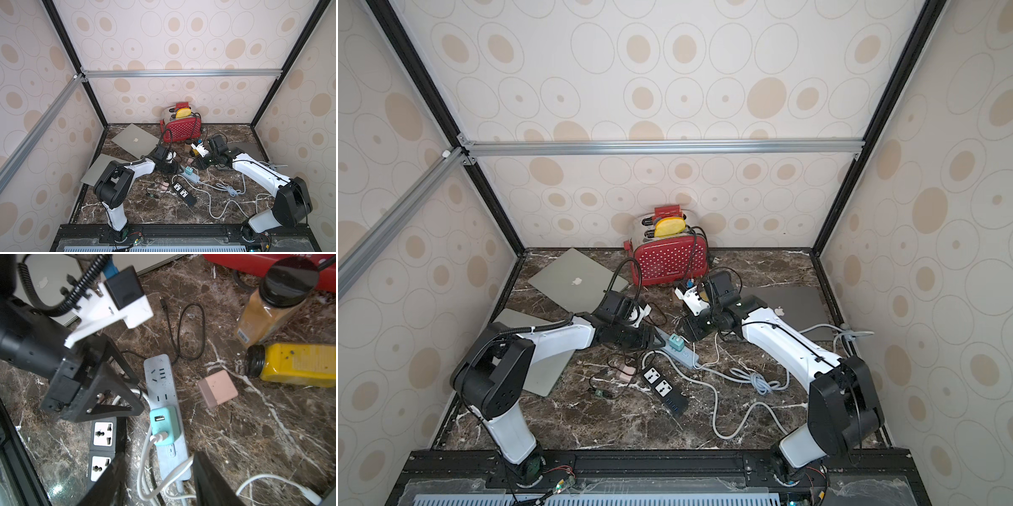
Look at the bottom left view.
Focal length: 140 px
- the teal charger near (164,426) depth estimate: 6.5 inches.
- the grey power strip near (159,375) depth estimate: 8.9 inches.
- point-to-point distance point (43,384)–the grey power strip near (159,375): 11.3 inches.
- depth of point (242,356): 9.3 inches.
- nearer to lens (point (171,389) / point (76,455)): Point (171,389).
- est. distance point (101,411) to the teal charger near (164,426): 2.9 inches.
